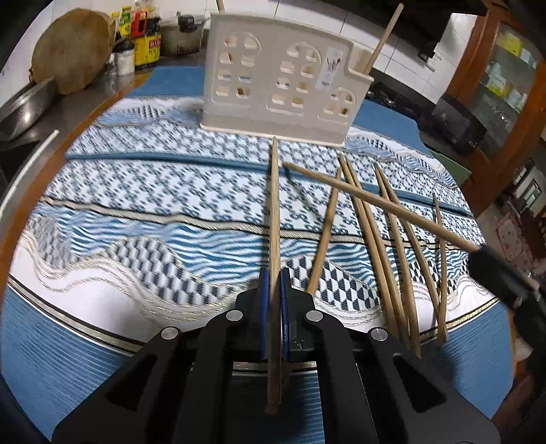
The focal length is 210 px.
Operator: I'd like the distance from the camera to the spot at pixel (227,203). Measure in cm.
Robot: 16.9
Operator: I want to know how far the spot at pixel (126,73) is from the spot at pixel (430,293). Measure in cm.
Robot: 84.5
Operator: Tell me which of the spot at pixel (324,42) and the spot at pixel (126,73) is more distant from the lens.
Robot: spot at pixel (126,73)
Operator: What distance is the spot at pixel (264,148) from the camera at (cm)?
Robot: 22.4
